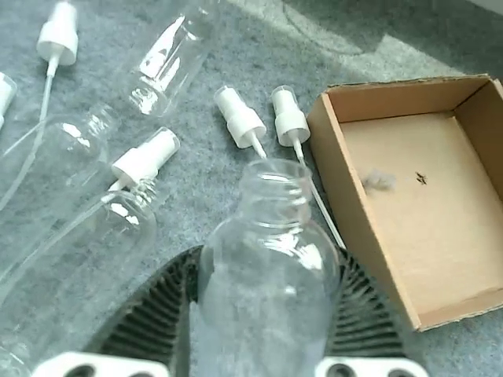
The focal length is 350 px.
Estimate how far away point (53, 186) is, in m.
0.21
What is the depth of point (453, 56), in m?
0.34
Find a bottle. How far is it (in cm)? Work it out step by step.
Position in the image: (268, 283)
Edge pixels: (199, 267), (337, 269)
Size in the image = √((337 - 199)² + (269 - 267)²) = 138 px
Actual size ≈ 4.3 cm
Distance from the camera = focal length · actual size / size in the image = 350 · 4.3 / 138 = 10.9 cm
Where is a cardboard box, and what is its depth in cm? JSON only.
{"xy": [427, 235], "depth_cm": 25.1}
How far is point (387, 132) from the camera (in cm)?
28.0
